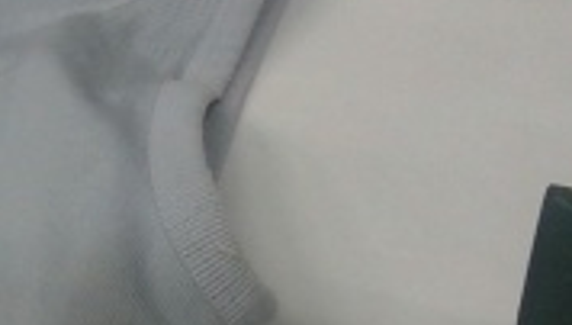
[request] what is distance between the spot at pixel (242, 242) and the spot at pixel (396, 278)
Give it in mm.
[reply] 43mm
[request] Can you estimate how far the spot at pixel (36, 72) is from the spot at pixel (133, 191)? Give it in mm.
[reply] 57mm
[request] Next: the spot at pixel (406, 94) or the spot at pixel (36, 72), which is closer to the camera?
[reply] The spot at pixel (36, 72)
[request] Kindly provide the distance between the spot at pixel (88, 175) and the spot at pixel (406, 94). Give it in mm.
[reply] 111mm
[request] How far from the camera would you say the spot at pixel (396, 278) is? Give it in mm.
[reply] 194mm
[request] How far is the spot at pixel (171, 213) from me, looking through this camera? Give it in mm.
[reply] 172mm
